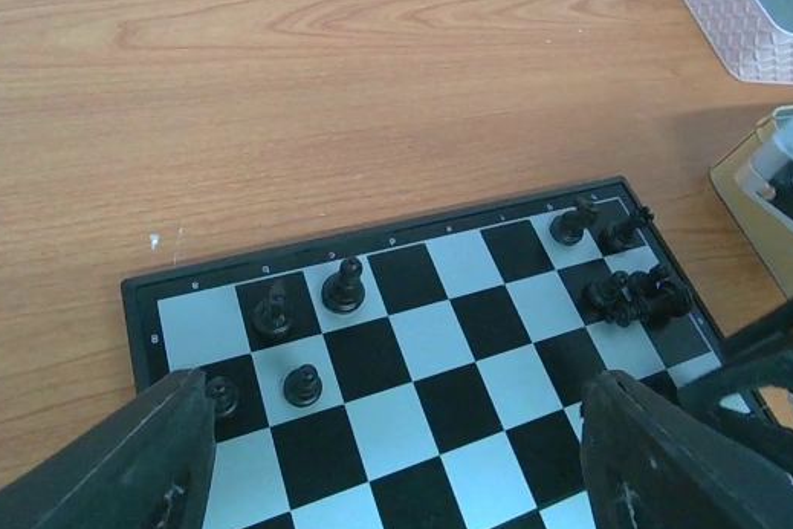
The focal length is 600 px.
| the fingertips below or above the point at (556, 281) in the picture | below |
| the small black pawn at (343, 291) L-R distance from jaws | 0.024 m left |
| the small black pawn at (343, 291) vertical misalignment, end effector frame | 0.078 m down |
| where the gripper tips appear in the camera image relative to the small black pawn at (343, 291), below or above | below |
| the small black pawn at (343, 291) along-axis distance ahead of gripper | 0.149 m |
